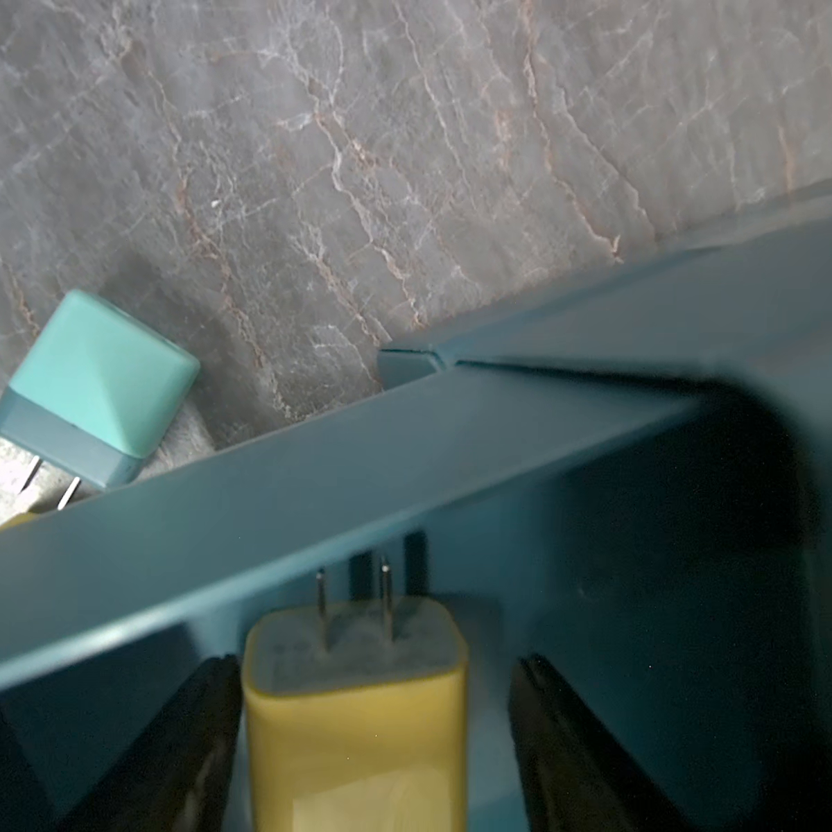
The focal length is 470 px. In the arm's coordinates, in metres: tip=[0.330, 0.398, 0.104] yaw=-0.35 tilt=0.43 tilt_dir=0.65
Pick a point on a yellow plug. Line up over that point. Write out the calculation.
Yellow plug: pixel (353, 680)
Going straight down, the gripper lands at: (377, 680)
Gap right in the picture ~ -0.007 m
Gap up in the picture ~ 0.008 m
Picture right, in the arm's axes = (cos(yaw), sin(yaw)) = (cos(-0.35), sin(-0.35)) = (0.939, -0.343)
Picture up, in the arm's axes = (-sin(yaw), cos(yaw)) = (0.343, 0.939)
Move = gap right * picture right + gap up * picture up = -0.007 * (0.939, -0.343) + 0.008 * (0.343, 0.939) = (-0.004, 0.010) m
Goal = tip + move = (0.330, 0.398) + (-0.004, 0.010) = (0.326, 0.408) m
Length of the move = sqrt((-0.004)**2 + 0.010**2) = 0.011 m
Already lined up (within 0.02 m)? 0.011 < 0.02, so yes
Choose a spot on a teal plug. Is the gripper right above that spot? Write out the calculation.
Teal plug: pixel (99, 385)
Going straight down, the gripper lands at: (377, 680)
Gap right in the picture ~ -0.068 m
Gap up in the picture ~ 0.053 m
Picture right, in the arm's axes = (cos(yaw), sin(yaw)) = (cos(-0.35), sin(-0.35)) = (0.939, -0.343)
Picture up, in the arm's axes = (-sin(yaw), cos(yaw)) = (0.343, 0.939)
Move = gap right * picture right + gap up * picture up = -0.068 * (0.939, -0.343) + 0.053 * (0.343, 0.939) = (-0.046, 0.073) m
Goal = tip + move = (0.330, 0.398) + (-0.046, 0.073) = (0.284, 0.471) m
Length of the move = sqrt((-0.046)**2 + 0.073**2) = 0.086 m
Lined up (within 0.02 m)? 0.086 >= 0.02, so no
